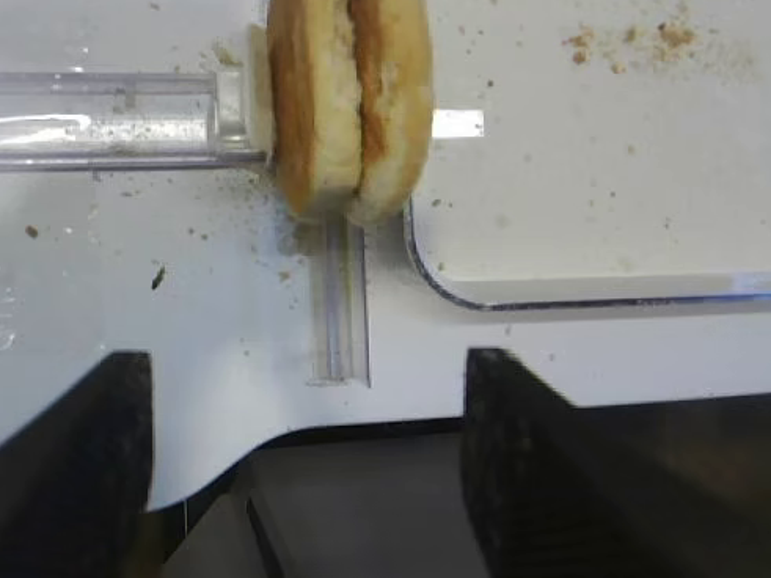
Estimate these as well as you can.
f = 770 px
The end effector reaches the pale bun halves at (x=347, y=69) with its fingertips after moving 0.013 meters to the right, 0.032 meters up and 0.116 meters forward.
